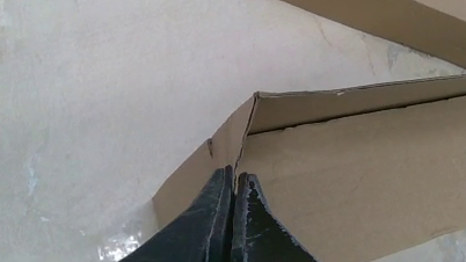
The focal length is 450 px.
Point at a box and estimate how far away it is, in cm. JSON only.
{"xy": [405, 162], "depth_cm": 22.3}
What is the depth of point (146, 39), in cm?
38.1
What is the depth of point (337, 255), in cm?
20.0
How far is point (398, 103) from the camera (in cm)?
22.5
